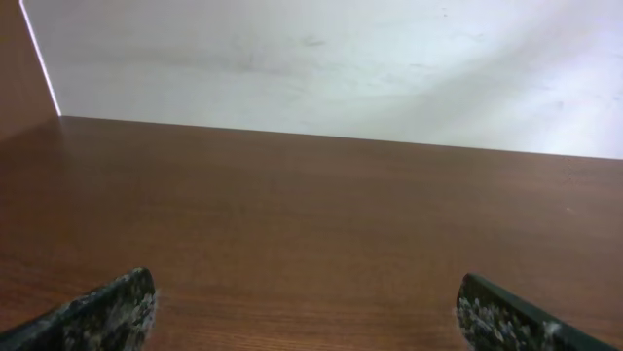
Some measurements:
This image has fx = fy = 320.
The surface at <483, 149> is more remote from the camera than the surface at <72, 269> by 30cm.
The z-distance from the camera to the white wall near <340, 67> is 56cm.
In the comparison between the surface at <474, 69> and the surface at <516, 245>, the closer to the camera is the surface at <516, 245>.
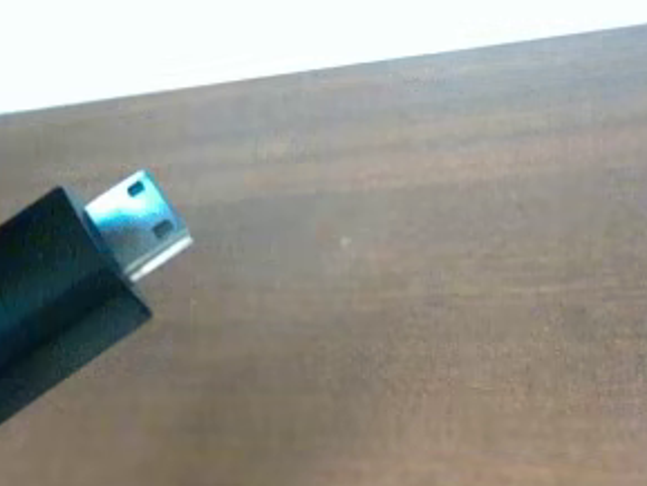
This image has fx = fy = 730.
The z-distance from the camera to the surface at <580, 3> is 55cm.
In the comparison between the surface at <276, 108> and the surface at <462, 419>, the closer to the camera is the surface at <462, 419>.
